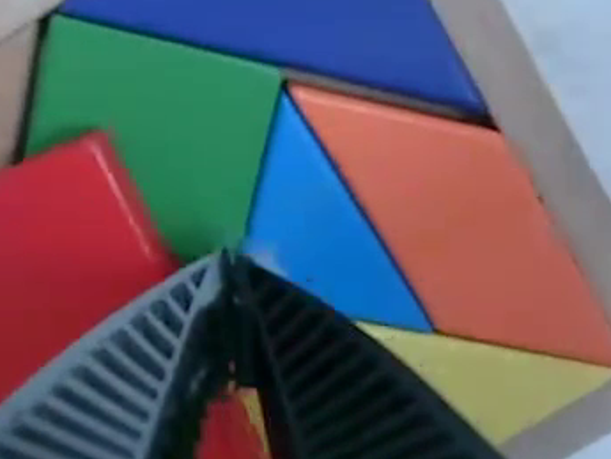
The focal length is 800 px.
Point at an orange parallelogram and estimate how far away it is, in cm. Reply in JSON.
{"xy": [457, 222], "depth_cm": 13.1}
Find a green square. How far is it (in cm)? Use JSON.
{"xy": [147, 132], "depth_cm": 12.5}
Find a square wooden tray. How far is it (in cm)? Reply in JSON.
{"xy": [502, 68], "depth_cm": 12.5}
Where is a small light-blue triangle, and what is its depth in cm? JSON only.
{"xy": [323, 229], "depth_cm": 13.0}
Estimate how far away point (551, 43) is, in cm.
13.3
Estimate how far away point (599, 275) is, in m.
0.135
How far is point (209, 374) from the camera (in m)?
0.110
